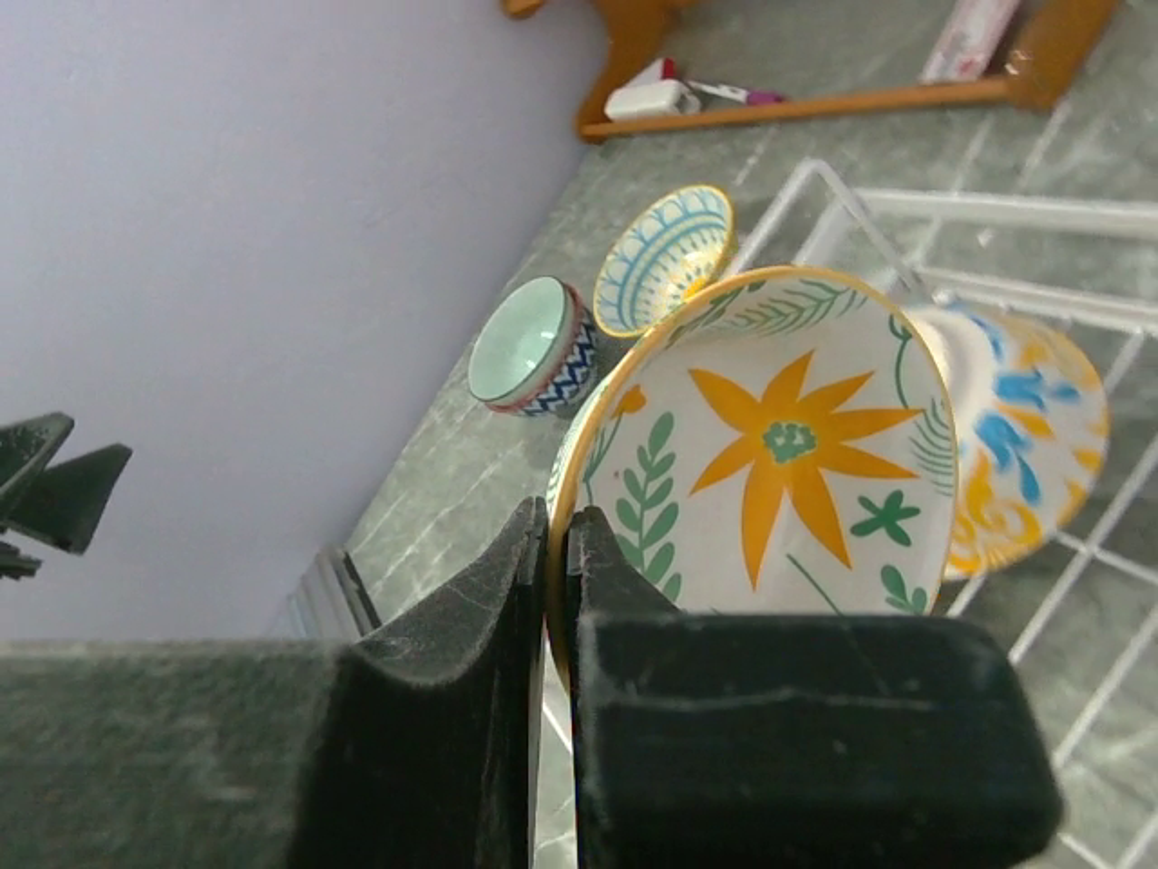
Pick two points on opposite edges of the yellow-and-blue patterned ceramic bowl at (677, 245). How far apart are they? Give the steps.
Actual span ≈ 12.2 cm
Edges: (599, 324), (726, 197)
Span in the image = √((726 - 599)² + (324 - 197)²) = 180 px
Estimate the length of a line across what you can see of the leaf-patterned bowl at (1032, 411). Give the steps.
Actual span ≈ 8.7 cm
Edges: (1000, 312), (1035, 548)
Span in the image = √((1035 - 1000)² + (548 - 312)²) = 239 px
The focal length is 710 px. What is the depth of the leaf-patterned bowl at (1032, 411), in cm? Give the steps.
Distance = focal length × actual span / span in the image = 710 × 8.7 / 239 = 25.8 cm
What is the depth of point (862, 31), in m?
0.530
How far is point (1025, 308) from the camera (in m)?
0.344
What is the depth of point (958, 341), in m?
0.254
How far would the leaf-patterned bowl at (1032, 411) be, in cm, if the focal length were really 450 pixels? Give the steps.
Distance = focal length × actual span / span in the image = 450 × 8.7 / 239 = 16.4 cm
